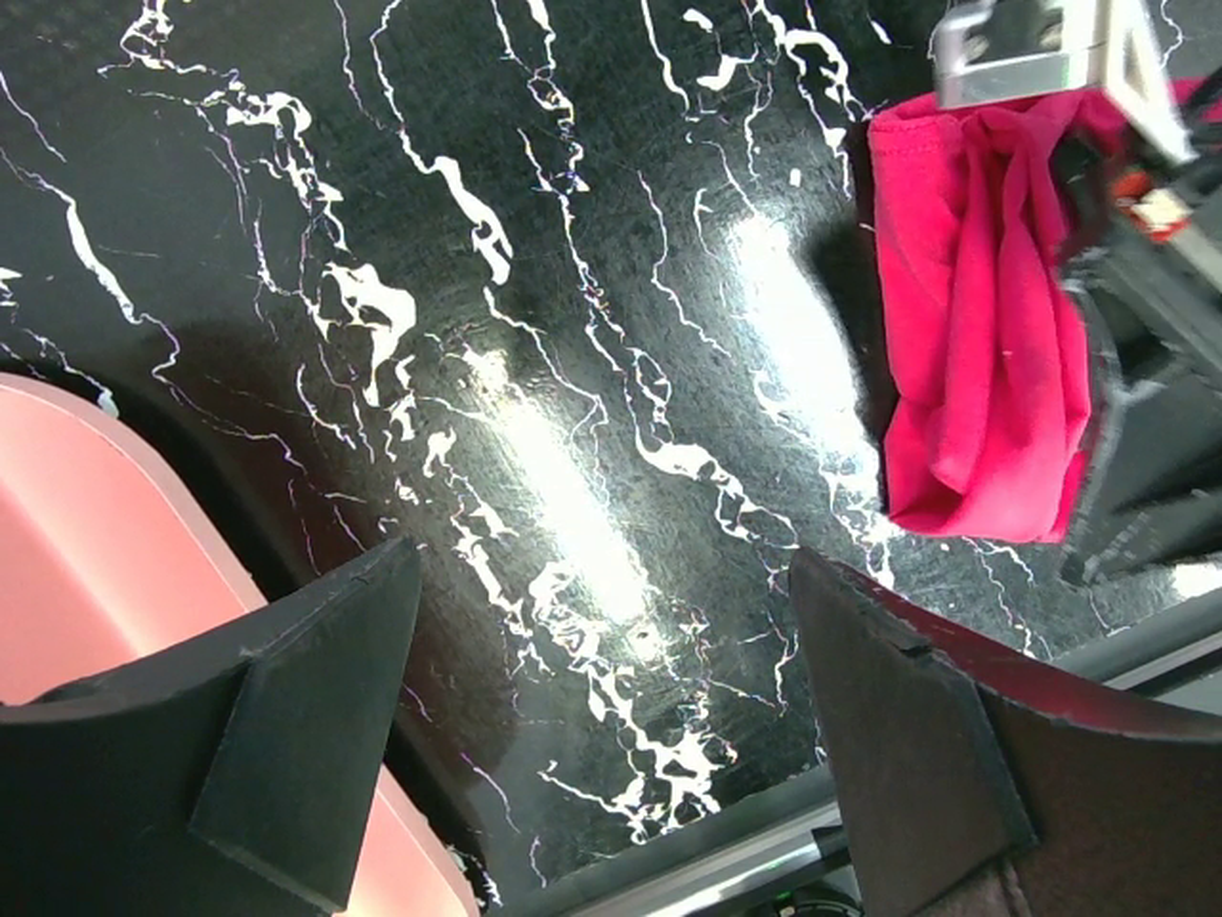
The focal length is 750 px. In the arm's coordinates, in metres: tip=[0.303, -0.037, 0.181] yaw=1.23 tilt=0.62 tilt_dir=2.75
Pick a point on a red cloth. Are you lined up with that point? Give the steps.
Red cloth: pixel (986, 339)
Spot straight below the gripper: (594, 412)
Error right in the picture ≈ 0.145 m
Error up in the picture ≈ 0.035 m
Picture right, in the arm's axes = (cos(yaw), sin(yaw)) = (cos(1.23), sin(1.23)) = (0.334, 0.942)
Picture up, in the arm's axes = (-sin(yaw), cos(yaw)) = (-0.942, 0.334)
Move = error right * picture right + error up * picture up = 0.145 * (0.334, 0.942) + 0.035 * (-0.942, 0.334) = (0.015, 0.148) m
New position = tip + move = (0.303, -0.037) + (0.015, 0.148) = (0.318, 0.111) m
Length of the move = sqrt(0.015^2 + 0.148^2) = 0.149 m
Lined up (within 0.02 m)? 0.149 >= 0.02, so no
